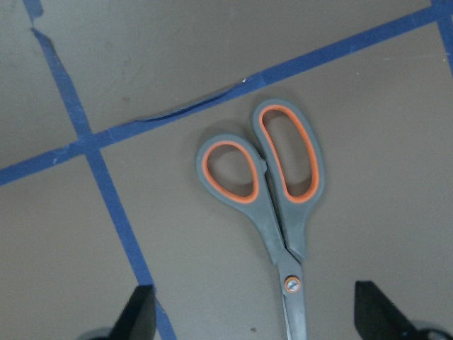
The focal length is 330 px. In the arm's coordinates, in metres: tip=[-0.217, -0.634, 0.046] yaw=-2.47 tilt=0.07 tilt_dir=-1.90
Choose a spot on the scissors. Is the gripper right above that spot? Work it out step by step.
Scissors: at (284, 219)
Where the gripper would land: (241, 251)
Offset right in the picture ≈ 0.026 m
Offset up in the picture ≈ 0.024 m
Picture right, in the arm's axes = (cos(yaw), sin(yaw)) = (cos(-2.47), sin(-2.47)) = (-0.783, -0.622)
Picture up, in the arm's axes = (-sin(yaw), cos(yaw)) = (0.622, -0.783)
Move = offset right · picture right + offset up · picture up = 0.026 · (-0.783, -0.622) + 0.024 · (0.622, -0.783) = (-0.005, -0.035) m
New position = tip + move = (-0.217, -0.634) + (-0.005, -0.035) = (-0.222, -0.669) m
Length of the move = √((-0.005)² + (-0.035)²) = 0.035 m
Lined up (within 0.02 m)? 0.035 ≥ 0.02, so no
